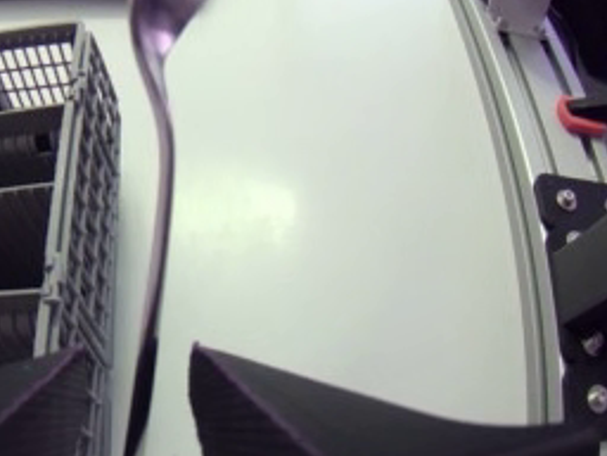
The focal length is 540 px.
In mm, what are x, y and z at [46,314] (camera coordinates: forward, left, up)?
(162, 84, -30)

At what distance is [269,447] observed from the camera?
65 mm

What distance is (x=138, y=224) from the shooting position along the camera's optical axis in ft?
1.060

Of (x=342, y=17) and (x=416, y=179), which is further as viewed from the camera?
(x=342, y=17)

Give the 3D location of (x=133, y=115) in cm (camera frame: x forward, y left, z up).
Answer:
(37.6, 12.3, 8.4)

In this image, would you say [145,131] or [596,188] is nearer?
[596,188]

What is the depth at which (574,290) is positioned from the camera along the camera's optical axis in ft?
0.839

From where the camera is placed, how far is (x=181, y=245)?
0.318 m

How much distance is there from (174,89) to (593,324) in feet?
1.084

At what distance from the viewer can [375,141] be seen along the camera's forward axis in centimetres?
37.8

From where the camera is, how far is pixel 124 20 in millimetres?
445

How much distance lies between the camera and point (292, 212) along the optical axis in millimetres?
337

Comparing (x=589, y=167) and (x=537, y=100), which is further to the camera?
(x=537, y=100)

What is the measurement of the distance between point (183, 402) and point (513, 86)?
31.0 cm

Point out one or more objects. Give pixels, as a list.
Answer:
- spoon [162,24]

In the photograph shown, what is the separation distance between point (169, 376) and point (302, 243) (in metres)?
0.112

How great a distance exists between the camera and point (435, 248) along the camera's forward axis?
332mm

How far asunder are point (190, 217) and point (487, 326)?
0.638 ft
